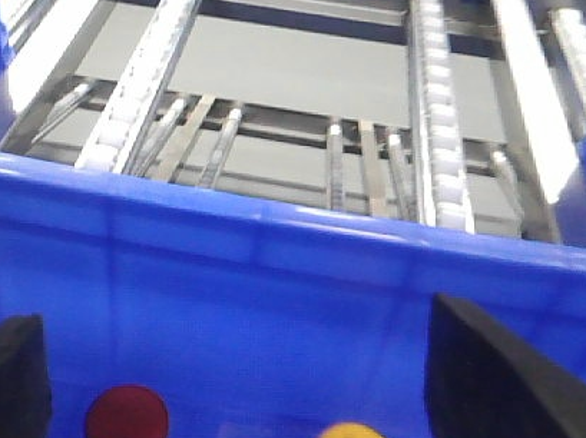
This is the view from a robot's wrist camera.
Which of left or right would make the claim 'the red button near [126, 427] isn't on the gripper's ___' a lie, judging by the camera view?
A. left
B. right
A.

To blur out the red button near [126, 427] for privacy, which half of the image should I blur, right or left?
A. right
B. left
B.

